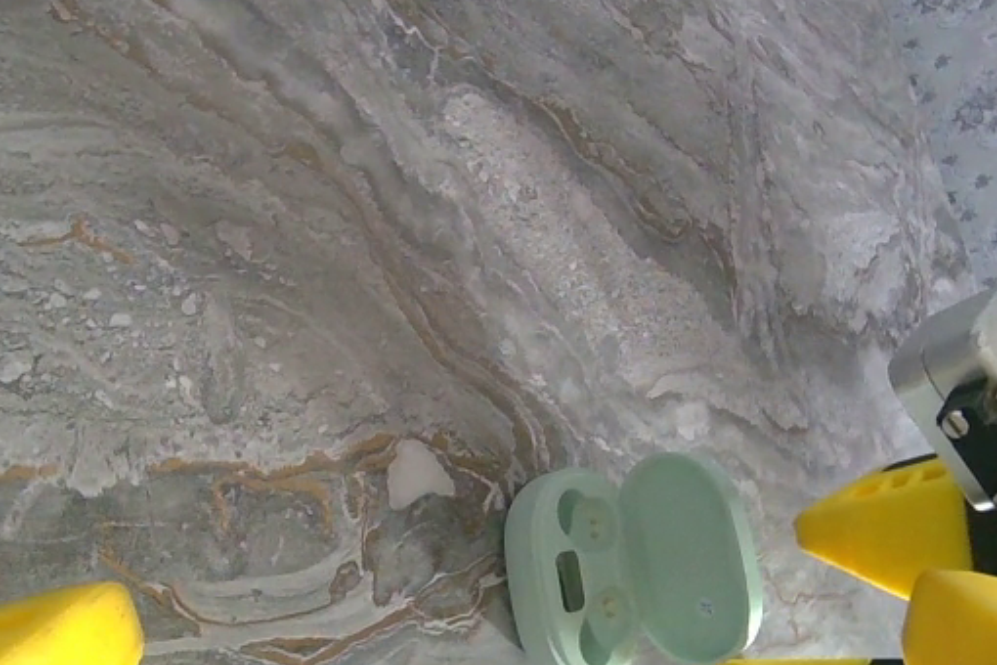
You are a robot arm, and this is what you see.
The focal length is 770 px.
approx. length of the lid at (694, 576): 5.6 cm
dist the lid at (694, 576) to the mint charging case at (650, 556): 1.5 cm
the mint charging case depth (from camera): 21.9 cm
